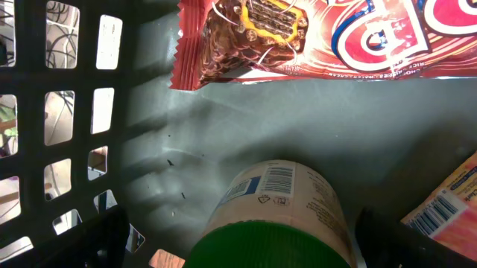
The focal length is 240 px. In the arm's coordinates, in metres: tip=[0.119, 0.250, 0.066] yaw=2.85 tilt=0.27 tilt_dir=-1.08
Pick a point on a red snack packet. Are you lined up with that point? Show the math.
Red snack packet: pixel (335, 39)
Spot straight below the gripper: (237, 219)
Offset right in the picture ≈ 0.035 m
Offset up in the picture ≈ 0.070 m
Picture right, in the arm's axes = (cos(yaw), sin(yaw)) = (cos(2.85), sin(2.85)) = (-0.958, 0.287)
Picture up, in the arm's axes = (-sin(yaw), cos(yaw)) = (-0.287, -0.958)
Move = offset right · picture right + offset up · picture up = 0.035 · (-0.958, 0.287) + 0.070 · (-0.287, -0.958) = (-0.054, -0.057) m
New position = tip + move = (0.119, 0.250) + (-0.054, -0.057) = (0.065, 0.193) m
Distance to move = √((-0.054)² + (-0.057)²) = 0.079 m
Lined up (within 0.02 m)? 0.079 ≥ 0.02, so no
